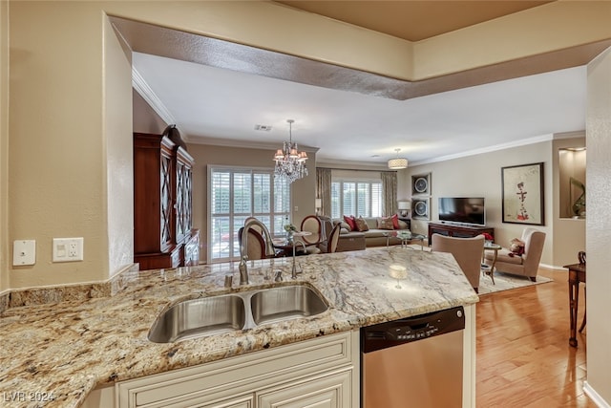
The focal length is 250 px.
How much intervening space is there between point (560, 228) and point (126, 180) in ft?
22.2

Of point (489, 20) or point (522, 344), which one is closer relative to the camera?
point (489, 20)

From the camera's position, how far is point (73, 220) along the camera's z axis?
3.94 ft

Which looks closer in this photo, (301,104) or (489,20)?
(489,20)

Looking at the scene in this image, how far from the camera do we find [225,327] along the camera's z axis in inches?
53.8

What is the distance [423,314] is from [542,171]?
5.58 m

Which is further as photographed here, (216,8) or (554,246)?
(554,246)

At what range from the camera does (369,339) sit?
1.09 metres

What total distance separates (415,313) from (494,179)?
6.19 m

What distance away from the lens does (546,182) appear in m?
4.86

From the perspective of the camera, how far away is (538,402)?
1748 mm

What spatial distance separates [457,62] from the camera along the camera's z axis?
1.73 meters

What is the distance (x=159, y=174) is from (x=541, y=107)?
15.8ft

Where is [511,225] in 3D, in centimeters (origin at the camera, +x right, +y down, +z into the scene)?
(453, 46, 552)

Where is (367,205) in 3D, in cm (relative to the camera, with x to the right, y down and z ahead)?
(210, 7, 855)

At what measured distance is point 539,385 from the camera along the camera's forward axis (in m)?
1.91

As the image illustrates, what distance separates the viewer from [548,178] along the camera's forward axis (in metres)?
4.81

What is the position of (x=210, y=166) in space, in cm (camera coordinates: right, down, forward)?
(-199, -78, 525)

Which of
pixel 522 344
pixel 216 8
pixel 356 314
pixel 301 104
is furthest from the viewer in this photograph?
pixel 301 104

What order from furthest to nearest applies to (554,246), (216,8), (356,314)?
(554,246), (216,8), (356,314)

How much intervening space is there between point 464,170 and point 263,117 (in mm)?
5583

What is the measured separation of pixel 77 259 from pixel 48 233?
0.17 metres

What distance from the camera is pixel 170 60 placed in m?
2.26
